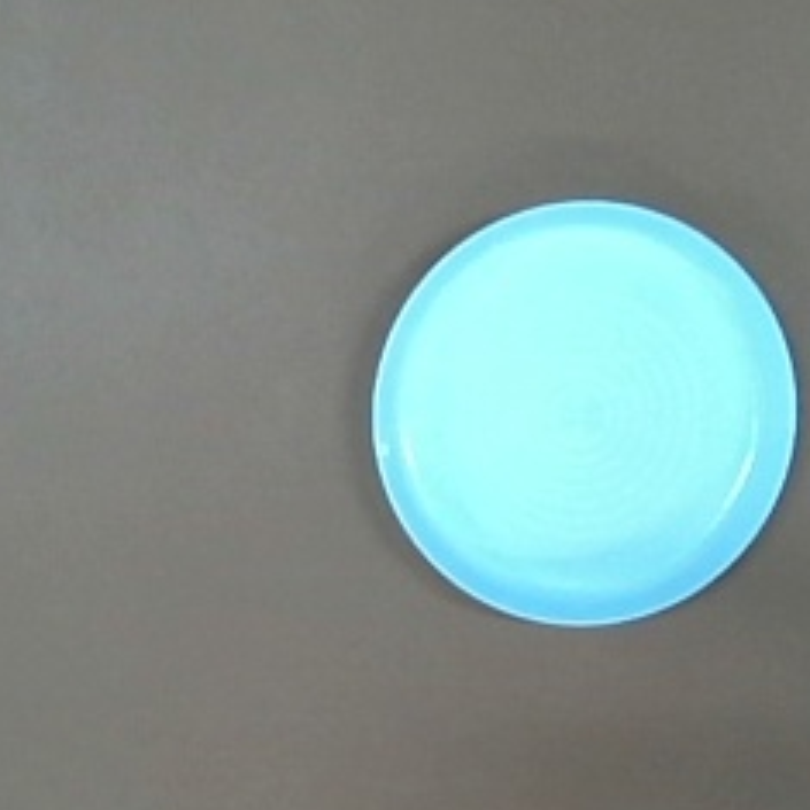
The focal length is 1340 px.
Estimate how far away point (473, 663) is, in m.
0.623
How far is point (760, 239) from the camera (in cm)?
59.1
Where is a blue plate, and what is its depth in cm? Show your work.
Position in the image: (587, 384)
Edges: (584, 201), (584, 625)
Apparent size = 625 - 201 = 424 px
Physical size ≈ 18.6 cm
Depth = focal length · physical size / apparent size = 1340 · 18.6 / 424 = 58.8 cm
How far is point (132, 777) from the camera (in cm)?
63.6
